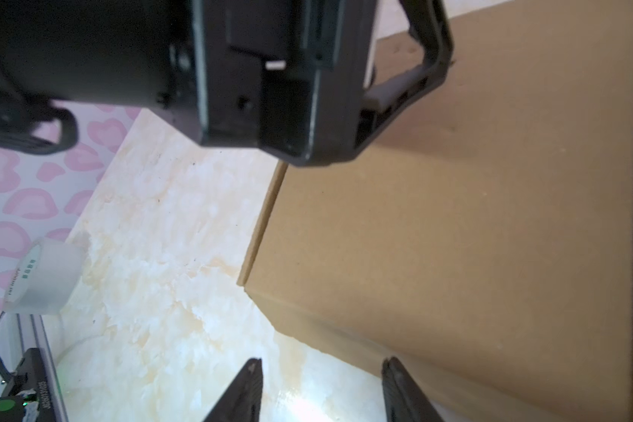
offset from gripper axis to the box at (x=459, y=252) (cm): right by 5 and up by 4
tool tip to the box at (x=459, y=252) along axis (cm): 2
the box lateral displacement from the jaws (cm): right by 5
